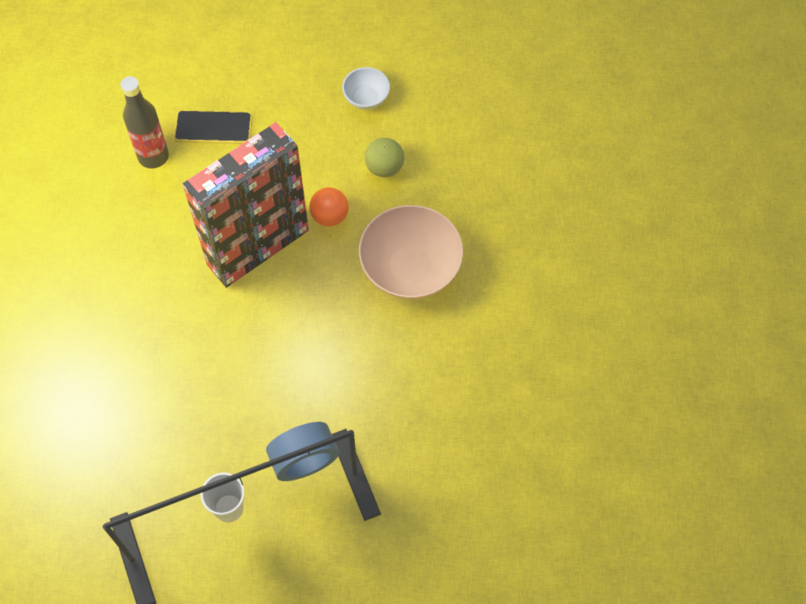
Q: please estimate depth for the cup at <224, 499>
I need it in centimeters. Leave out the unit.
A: 197
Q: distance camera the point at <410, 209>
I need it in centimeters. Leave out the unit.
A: 225
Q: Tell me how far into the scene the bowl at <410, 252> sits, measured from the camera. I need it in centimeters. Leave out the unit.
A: 226
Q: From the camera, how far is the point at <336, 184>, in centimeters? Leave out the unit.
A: 233
